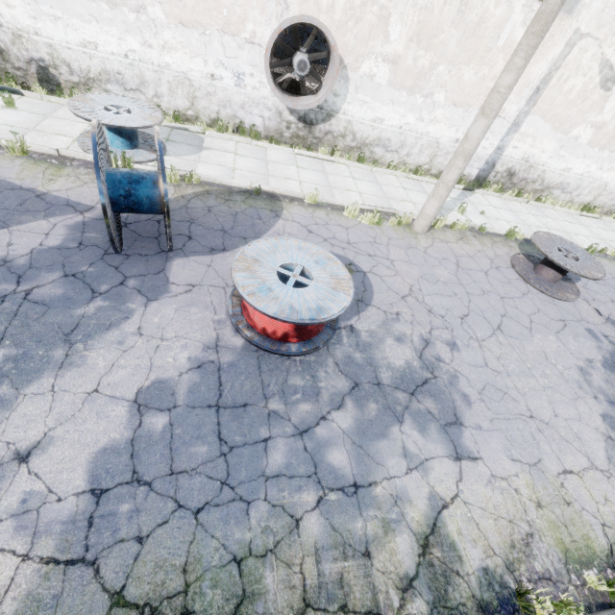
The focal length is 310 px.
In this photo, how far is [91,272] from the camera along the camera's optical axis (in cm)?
527

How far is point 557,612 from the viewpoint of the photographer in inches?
142

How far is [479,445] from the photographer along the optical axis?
16.0 feet

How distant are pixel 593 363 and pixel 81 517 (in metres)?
9.70

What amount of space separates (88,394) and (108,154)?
4190 mm

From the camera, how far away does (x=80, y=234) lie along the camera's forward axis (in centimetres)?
578

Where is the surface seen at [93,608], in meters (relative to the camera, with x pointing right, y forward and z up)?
(-1.93, 2.78, -2.72)

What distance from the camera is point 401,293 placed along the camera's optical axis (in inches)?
276

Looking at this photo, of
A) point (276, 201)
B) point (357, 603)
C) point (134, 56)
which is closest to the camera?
point (357, 603)

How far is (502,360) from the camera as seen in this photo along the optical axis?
633 centimetres

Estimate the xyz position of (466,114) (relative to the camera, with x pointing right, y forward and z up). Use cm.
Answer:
(578, 1117, 700)

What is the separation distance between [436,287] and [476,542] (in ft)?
16.7

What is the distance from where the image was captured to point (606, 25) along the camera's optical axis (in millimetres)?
9664

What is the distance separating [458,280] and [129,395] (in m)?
7.64

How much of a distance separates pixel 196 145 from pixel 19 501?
938 centimetres

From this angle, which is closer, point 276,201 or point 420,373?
point 420,373

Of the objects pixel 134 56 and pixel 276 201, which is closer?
pixel 276 201

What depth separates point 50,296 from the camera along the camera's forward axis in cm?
477

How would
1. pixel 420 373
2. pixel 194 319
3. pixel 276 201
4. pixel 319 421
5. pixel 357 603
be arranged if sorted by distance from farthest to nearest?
pixel 276 201, pixel 420 373, pixel 194 319, pixel 319 421, pixel 357 603

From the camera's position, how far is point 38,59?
8.80m

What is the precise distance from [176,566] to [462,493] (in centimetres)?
369

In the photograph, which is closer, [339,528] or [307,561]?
[307,561]

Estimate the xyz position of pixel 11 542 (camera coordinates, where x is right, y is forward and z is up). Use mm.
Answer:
(-2823, 2928, -2237)
